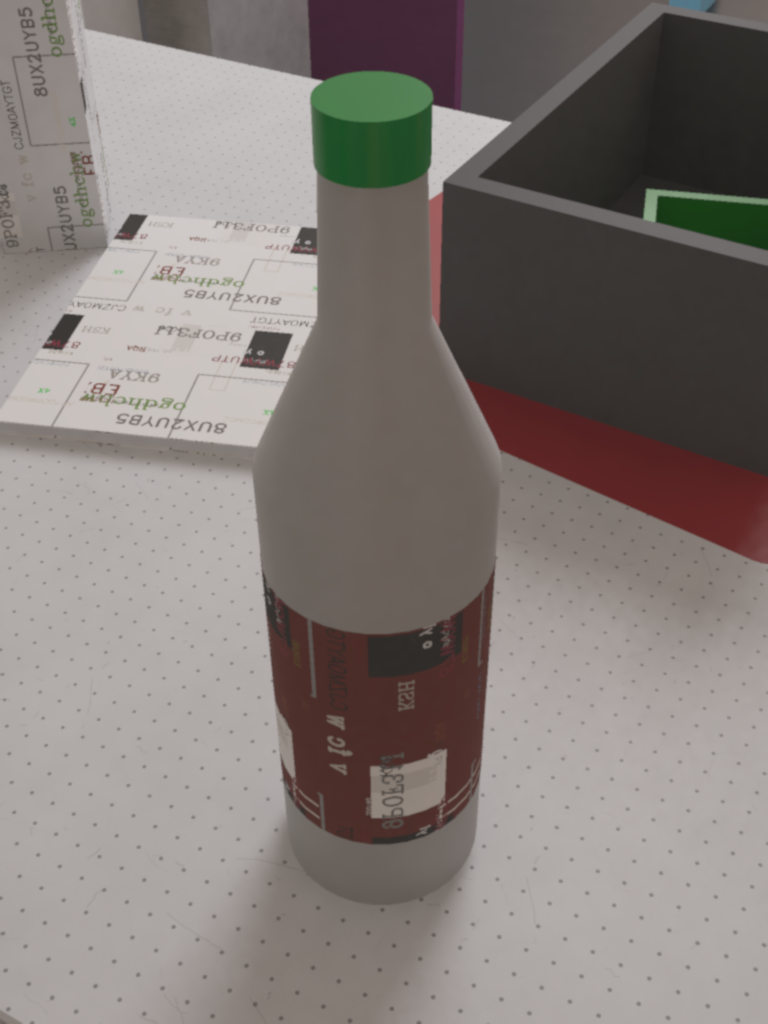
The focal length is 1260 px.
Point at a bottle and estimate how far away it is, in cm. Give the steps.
Location: (377, 526)
Edge pixels: (255, 499), (500, 476)
Span in pixels = √((500 - 255)² + (499 - 476)²) = 246 px
True span ≈ 7.3 cm
Depth = focal length × true span / span in pixels = 1260 × 7.3 / 246 = 37.4 cm
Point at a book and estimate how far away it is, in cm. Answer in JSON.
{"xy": [175, 339], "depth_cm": 75.1}
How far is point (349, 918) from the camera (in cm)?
47.4
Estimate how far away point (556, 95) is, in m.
0.742
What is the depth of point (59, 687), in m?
0.561
